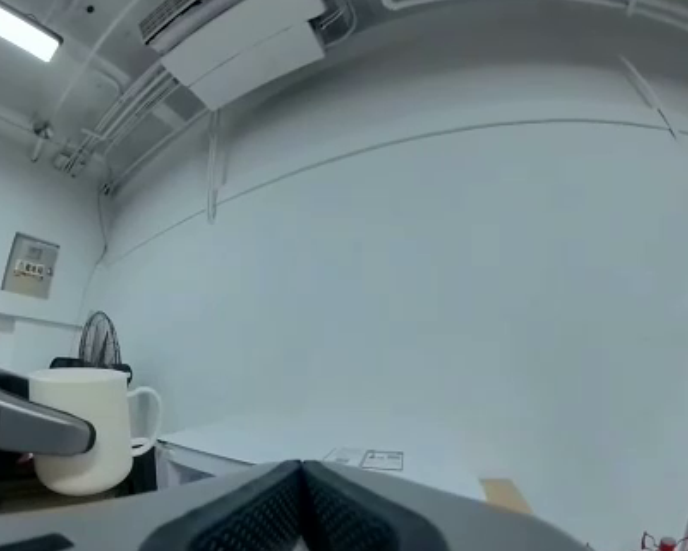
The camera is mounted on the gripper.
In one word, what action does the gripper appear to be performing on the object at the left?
Grasping
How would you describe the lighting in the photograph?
The scene is lit by a bright ceiling lamp at the upper left, giving a cool, even light.
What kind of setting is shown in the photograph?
It is an indoor room with plain pale walls and exposed pipes along the ceiling.
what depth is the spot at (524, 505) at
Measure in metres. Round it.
0.5
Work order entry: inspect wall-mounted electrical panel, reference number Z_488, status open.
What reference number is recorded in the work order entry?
Z_488
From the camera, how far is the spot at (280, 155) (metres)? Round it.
1.4
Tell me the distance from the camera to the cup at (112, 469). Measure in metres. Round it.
0.1
